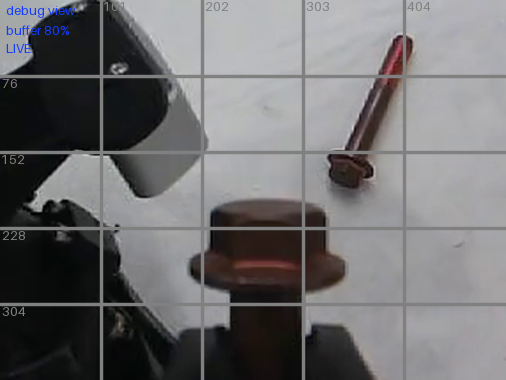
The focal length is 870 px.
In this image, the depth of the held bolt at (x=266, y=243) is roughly 10 centimetres.
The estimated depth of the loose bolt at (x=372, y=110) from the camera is 37 centimetres.
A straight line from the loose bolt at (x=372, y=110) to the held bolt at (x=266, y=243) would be 27 centimetres long.
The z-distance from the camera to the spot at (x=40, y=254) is 21 centimetres.
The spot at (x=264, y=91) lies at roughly 38 centimetres from the camera.
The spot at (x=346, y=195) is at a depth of 37 centimetres.
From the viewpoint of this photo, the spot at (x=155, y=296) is 36 centimetres away.
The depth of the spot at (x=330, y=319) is 35 centimetres.
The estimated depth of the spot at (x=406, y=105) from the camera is 37 centimetres.
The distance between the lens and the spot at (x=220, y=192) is 37 centimetres.
